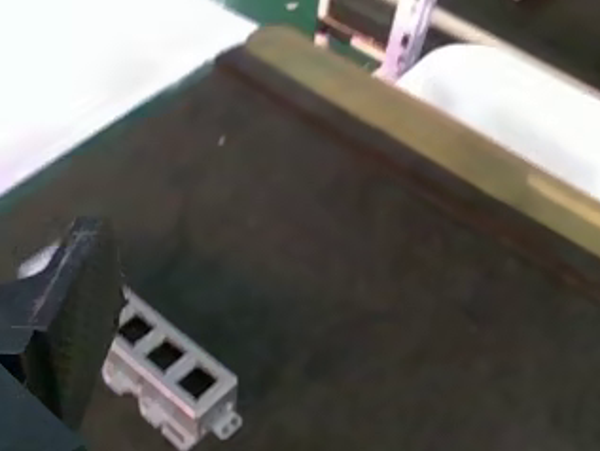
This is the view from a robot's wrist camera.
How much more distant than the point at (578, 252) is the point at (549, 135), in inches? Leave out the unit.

4.9

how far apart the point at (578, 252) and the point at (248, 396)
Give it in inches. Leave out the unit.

8.4

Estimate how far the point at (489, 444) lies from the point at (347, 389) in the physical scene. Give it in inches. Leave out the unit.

2.9

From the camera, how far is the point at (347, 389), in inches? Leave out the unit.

16.2

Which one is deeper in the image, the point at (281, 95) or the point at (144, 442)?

point at (281, 95)

